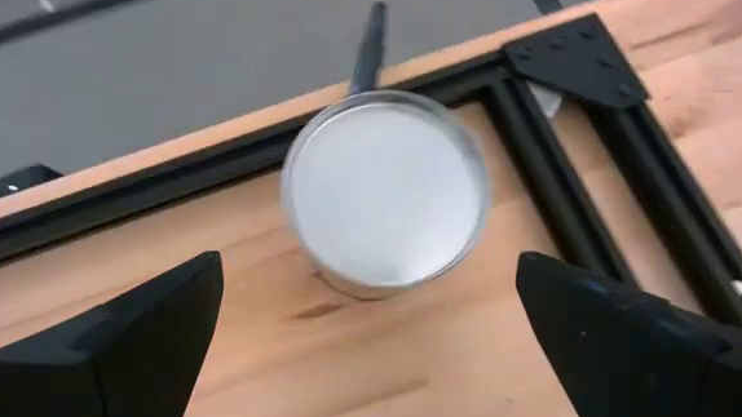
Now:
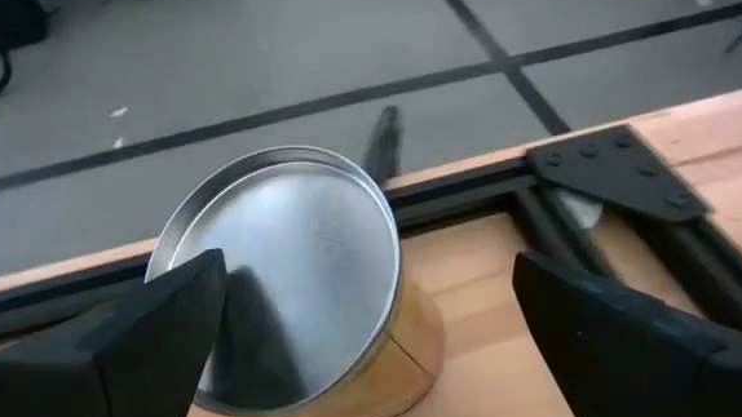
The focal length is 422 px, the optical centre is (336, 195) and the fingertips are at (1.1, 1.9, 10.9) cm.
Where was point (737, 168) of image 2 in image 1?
[681, 49]
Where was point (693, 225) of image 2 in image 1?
[634, 110]
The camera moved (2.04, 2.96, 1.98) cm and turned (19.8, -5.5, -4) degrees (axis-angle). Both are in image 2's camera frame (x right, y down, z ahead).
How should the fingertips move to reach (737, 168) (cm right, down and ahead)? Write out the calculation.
Same point in image 1: (681, 49)
Lens distortion: small
Corrected for the turn = (681, 49) rotated by (-19.8, 5.5, 4) degrees = (739, 221)
Disparity in y = 221 − 168 = 53 px
Pixels from centre = 221 − 195 = 26 px
Depth = (focal length × move down − pixels from centre × move ahead) / disparity = (422 × 2.96 − 26 × 1.98) / 53 = (1249.12 − 51.48) / 53 = 1197.64 / 53 = 22.6 cm
Right of the camera ≈ 21.7 cm
Down from the camera ≈ -1.5 cm
Offset = (right, down, depth) − fingertips = (21.7, -1.5, 22.6) − (1.1, 1.9, 10.9) = (20.6, -3.4, 11.7) cm
Is that point where the fingertips would close? no
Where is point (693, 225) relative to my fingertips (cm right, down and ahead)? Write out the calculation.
Same point in image 1: (634, 110)
Lens distortion: small
Corrected for the turn = (634, 110) rotated by (-19.8, 5.5, 4) degrees = (699, 281)
Disparity in y = 281 − 225 = 56 px
Pixels from centre = 281 − 195 = 86 px
Depth = (focal length × move down − pixels from centre × move ahead) / disparity = (422 × 2.96 − 86 × 1.98) / 56 = (1249.12 − 170.28) / 56 = 1078.84 / 56 = 19.3 cm
Right of the camera ≈ 16.6 cm
Down from the camera ≈ 1.4 cm
Offset = (right, down, depth) − fingertips = (16.6, 1.4, 19.3) − (1.1, 1.9, 10.9) = (15.5, -0.5, 8.4) cm
Is that point where the fingertips would close? no
